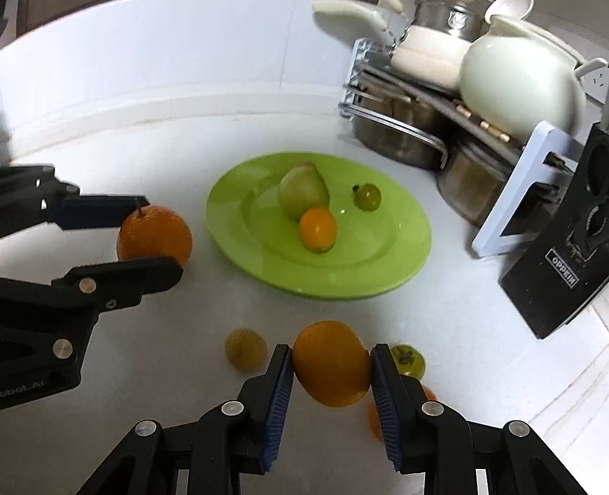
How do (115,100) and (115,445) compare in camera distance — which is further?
(115,100)

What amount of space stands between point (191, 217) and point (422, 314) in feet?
0.763

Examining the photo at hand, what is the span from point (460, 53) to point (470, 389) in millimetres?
406

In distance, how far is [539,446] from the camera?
43mm

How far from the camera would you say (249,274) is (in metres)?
0.237

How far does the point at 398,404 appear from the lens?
0.237 feet

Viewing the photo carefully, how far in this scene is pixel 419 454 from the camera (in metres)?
0.057

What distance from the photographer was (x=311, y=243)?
0.808 feet

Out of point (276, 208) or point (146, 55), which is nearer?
point (276, 208)

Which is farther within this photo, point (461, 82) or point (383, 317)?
point (461, 82)

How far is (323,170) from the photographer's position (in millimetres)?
352

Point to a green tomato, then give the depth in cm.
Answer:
[408,358], 16.8 cm

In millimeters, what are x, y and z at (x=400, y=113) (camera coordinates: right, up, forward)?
(132, 194, 379)

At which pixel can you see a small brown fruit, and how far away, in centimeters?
(245, 348), 16.7 centimeters

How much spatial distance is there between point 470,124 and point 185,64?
1.499ft

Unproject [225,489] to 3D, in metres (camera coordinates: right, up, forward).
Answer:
(-0.018, -0.049, 0.044)

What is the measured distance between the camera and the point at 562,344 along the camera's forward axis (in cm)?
21.4

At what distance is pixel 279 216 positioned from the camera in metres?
0.287

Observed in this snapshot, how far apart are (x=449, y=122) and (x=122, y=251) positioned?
425 millimetres
